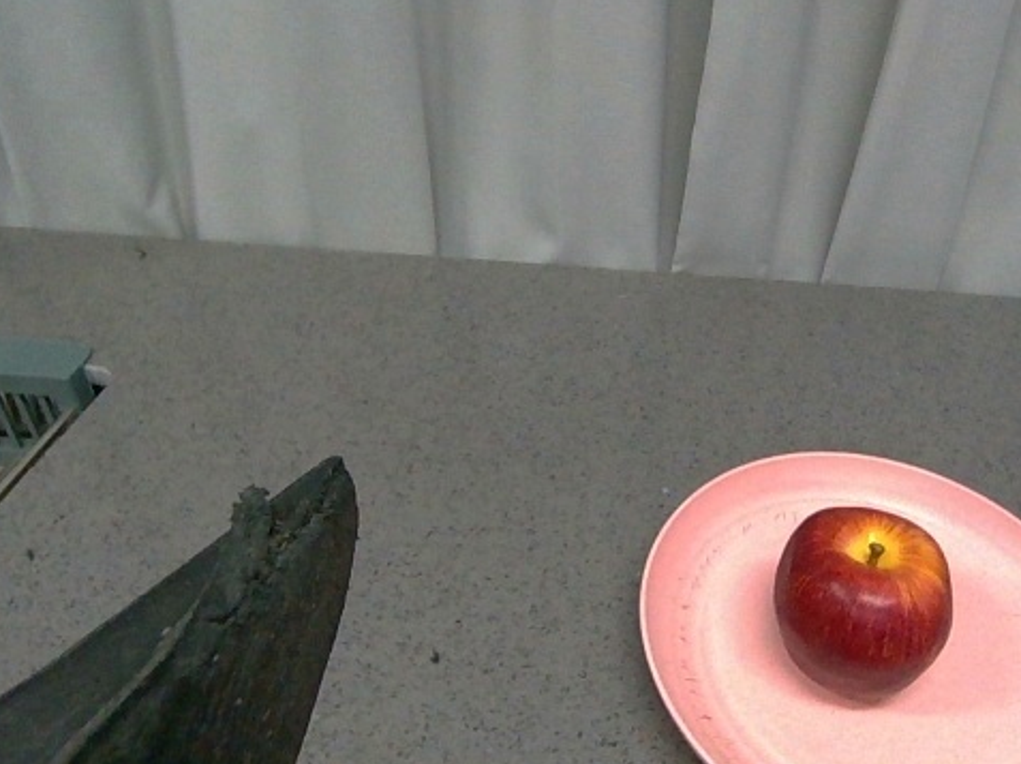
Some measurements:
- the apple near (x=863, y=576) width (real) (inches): 2.9
